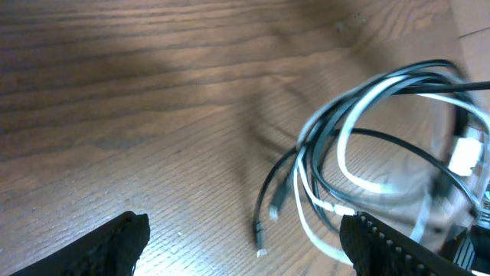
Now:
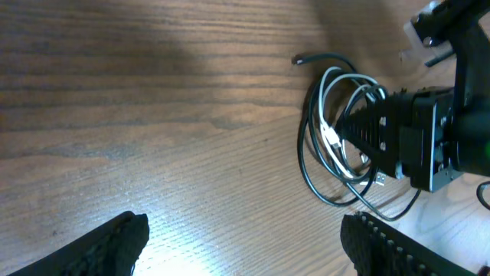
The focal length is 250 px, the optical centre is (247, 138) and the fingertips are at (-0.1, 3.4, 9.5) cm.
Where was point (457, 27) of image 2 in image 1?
out of view
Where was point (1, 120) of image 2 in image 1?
out of view
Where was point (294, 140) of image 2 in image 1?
[218, 143]
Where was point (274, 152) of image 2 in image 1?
[192, 164]
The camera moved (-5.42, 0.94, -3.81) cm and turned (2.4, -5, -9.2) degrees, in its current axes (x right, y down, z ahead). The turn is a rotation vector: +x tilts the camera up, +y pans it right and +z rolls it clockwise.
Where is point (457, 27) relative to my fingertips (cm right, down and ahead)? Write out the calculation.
Match in image 1: out of view, so can't triangulate
Depth by eye ≈ 16.3 cm
Right of the camera ≈ 13.9 cm
Down from the camera ≈ -7.3 cm
From the fingertips = (right, down, depth) − fingertips = (13.9, -7.3, 16.3) − (-0.1, 3.4, 9.5) = (14.0, -10.7, 6.8) cm
Between the fingers? no
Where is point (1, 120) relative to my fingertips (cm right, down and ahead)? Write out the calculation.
Match in image 1: out of view, so can't triangulate
Depth by eye ≈ 13.8 cm
Right of the camera ≈ -13.8 cm
Down from the camera ≈ -1.0 cm
From the fingertips = (right, down, depth) − fingertips = (-13.8, -1.0, 13.8) − (-0.1, 3.4, 9.5) = (-13.7, -4.4, 4.3) cm
Between the fingers? no
